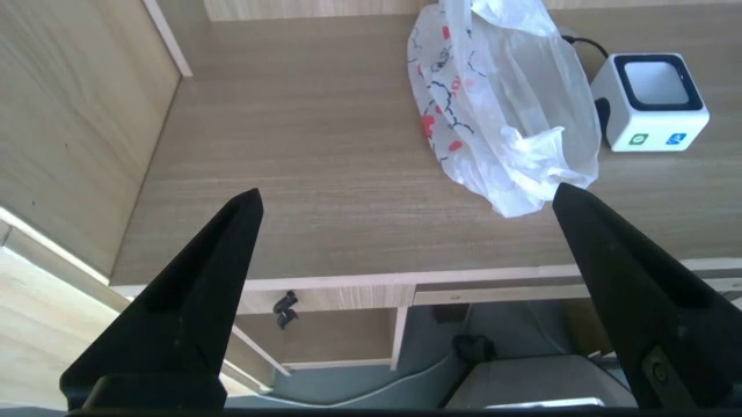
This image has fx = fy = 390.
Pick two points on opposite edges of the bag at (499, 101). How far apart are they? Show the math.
Real span: about 20.7 cm
Edges: (423, 124), (586, 77)
Apparent span = sqrt((586 - 423)^2 + (124 - 77)^2) = 170 px
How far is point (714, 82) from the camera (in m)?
0.542
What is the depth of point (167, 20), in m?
0.482
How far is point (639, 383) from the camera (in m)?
0.088
